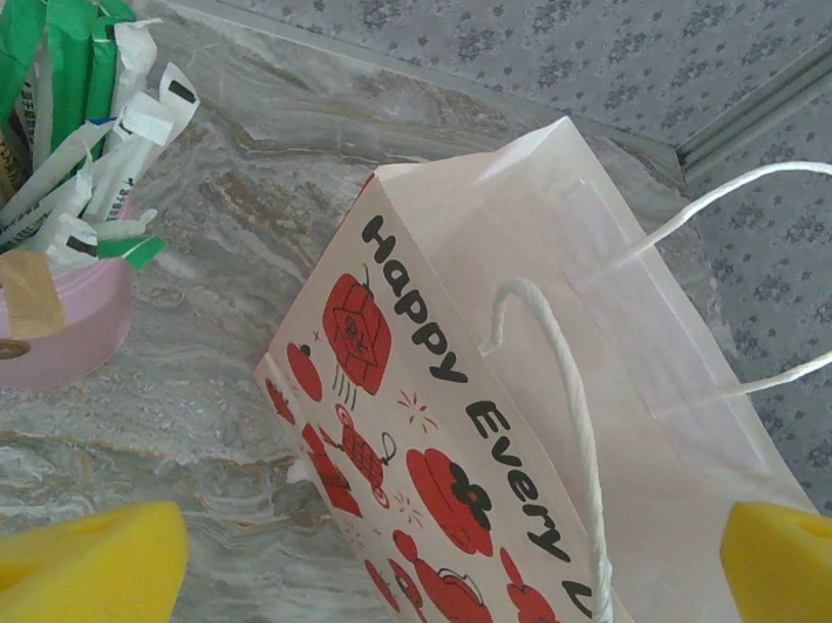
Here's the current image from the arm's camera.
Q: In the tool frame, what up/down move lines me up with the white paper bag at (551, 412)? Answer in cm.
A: 11.2 centimetres down
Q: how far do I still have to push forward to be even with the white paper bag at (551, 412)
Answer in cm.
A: about 20.2 centimetres
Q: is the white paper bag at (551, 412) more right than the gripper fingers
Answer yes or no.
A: yes
